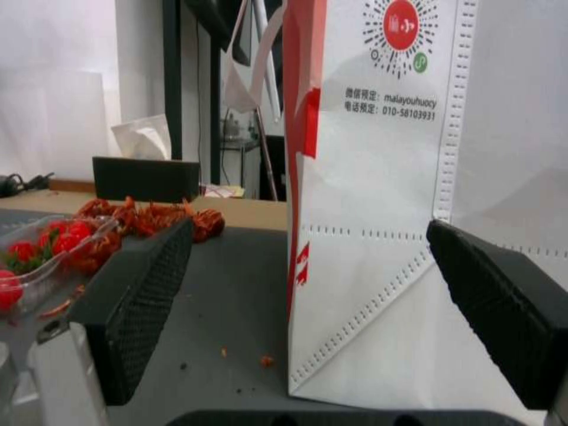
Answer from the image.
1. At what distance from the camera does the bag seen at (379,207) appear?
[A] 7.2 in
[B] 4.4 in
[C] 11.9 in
A
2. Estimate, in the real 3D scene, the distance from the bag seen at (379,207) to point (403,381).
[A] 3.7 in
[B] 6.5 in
A
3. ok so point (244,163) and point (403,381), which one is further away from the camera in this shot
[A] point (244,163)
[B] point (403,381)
A
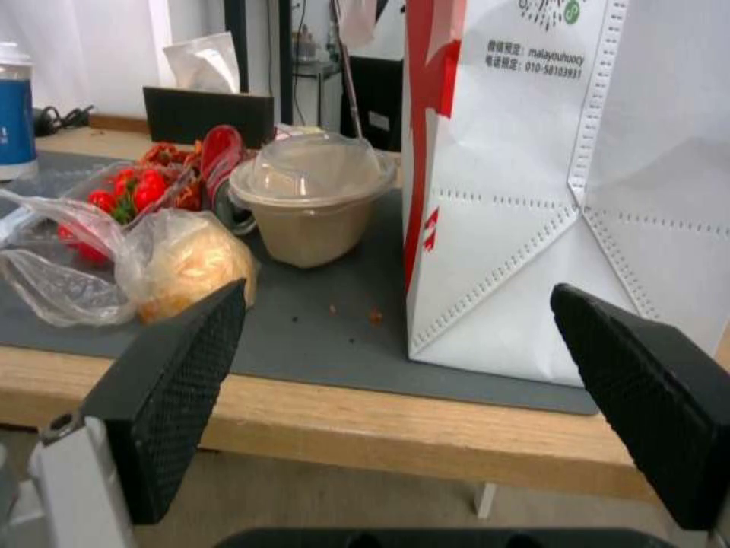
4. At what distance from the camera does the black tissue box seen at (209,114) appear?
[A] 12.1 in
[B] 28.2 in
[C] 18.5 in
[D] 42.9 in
B
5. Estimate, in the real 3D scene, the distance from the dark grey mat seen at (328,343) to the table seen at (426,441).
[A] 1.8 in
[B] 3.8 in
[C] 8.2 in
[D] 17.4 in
B
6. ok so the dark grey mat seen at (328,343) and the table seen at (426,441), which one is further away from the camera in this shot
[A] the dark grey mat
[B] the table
A
